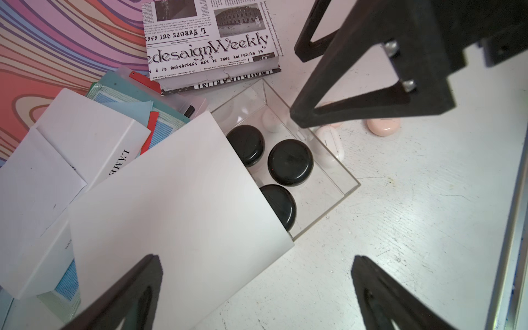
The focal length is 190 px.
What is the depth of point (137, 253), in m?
0.156
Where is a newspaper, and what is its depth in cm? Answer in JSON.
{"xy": [200, 35], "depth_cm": 36.2}
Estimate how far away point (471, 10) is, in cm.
6.9
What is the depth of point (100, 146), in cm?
28.7
